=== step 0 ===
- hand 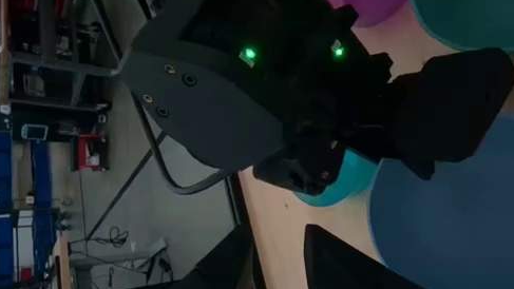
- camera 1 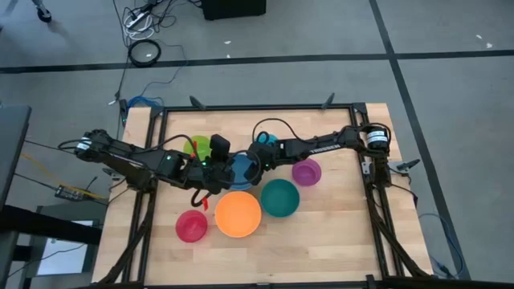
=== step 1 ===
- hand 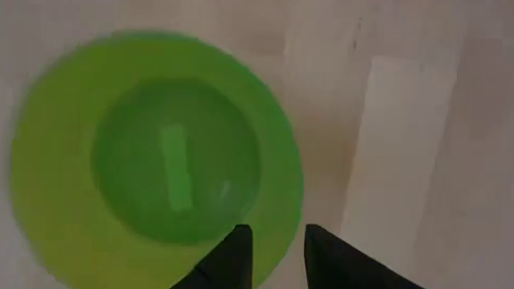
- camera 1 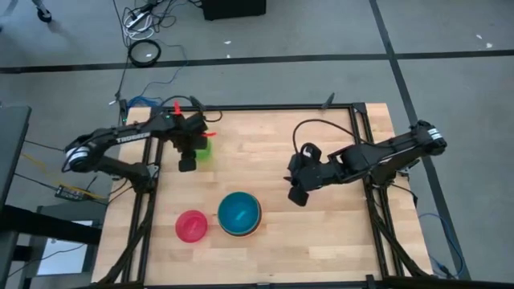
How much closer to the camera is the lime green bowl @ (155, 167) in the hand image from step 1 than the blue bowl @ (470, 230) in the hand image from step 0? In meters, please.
0.108 m

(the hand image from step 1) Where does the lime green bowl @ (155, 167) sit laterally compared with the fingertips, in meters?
left 0.059 m

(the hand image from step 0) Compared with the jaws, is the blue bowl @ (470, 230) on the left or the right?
right

